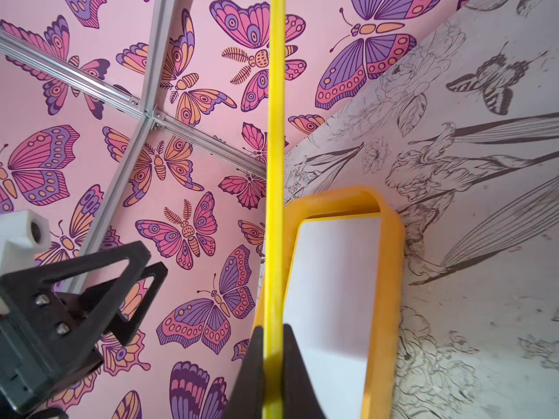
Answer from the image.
Prompt: Need depth of the point at column 332, row 388 from the camera. [cm]
Response: The camera's distance to the point at column 332, row 388 comes out to 34.4 cm.

Prompt: depth of the point at column 260, row 352
[cm]
Response: The point at column 260, row 352 lies at roughly 7.7 cm from the camera.

Prompt: distance from camera to the point at column 29, row 118 (cm)?
Response: The range from the camera to the point at column 29, row 118 is 49.6 cm.

Prompt: Hey, which is nearer the camera, the point at column 3, row 155 or the point at column 359, row 378?
Response: In this photo, of the point at column 3, row 155 and the point at column 359, row 378, the one closer to the camera is the point at column 359, row 378.

Prompt: Tell me the distance between the camera and the point at column 24, row 19. [cm]
Response: From the look of it, the point at column 24, row 19 is 46.4 cm from the camera.

Prompt: The point at column 173, row 296 is how far from the camera (cm)?
Response: Along the camera's viewing axis, the point at column 173, row 296 is 56.6 cm out.

